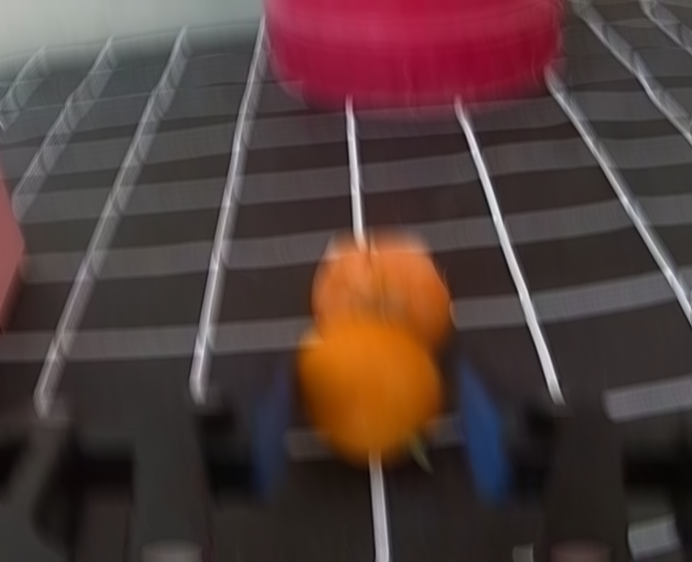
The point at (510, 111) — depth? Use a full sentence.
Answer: From the lens, the point at (510, 111) is about 10.9 in away.
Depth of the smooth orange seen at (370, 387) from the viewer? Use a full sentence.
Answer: The depth of the smooth orange seen at (370, 387) is 5.6 in.
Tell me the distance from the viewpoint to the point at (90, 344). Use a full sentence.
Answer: The distance between the lens and the point at (90, 344) is 7.7 in.
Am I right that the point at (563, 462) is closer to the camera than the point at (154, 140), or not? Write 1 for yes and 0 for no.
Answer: 1
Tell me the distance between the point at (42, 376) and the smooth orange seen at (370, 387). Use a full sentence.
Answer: The smooth orange seen at (370, 387) lies at a distance from the point at (42, 376) of about 4.0 in.
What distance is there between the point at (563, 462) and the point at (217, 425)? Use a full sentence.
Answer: The straight-line distance between the point at (563, 462) and the point at (217, 425) is 1.9 in.
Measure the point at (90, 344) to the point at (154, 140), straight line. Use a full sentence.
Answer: A straight line from the point at (90, 344) to the point at (154, 140) would be 4.8 in long.
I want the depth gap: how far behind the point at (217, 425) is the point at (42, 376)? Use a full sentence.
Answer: Taking the point at (217, 425) as the reference, the point at (42, 376) is farther away by 3.4 in.
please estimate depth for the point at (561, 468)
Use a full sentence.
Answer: Along the camera's viewing axis, the point at (561, 468) is 3.3 in out.
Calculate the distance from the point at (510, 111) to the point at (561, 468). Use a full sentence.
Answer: The 3D distance between the point at (510, 111) and the point at (561, 468) comes to 8.6 in.
